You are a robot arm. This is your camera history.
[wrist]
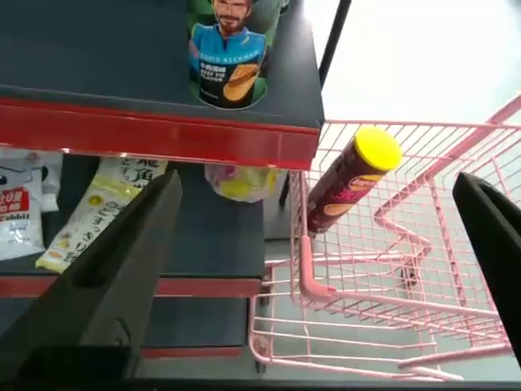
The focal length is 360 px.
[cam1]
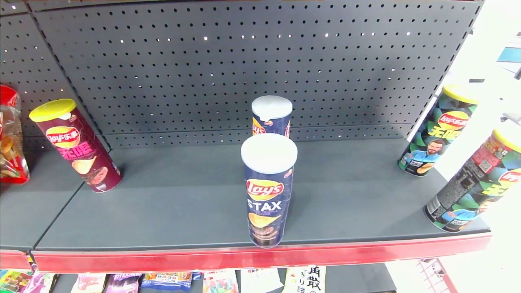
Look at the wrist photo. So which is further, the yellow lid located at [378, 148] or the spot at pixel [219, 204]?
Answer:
the spot at pixel [219, 204]
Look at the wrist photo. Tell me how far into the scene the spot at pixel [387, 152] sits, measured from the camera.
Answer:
about 17.1 inches
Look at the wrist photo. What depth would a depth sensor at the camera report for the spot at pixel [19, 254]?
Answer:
about 23.5 inches
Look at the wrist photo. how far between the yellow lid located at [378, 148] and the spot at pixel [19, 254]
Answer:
about 22.7 inches
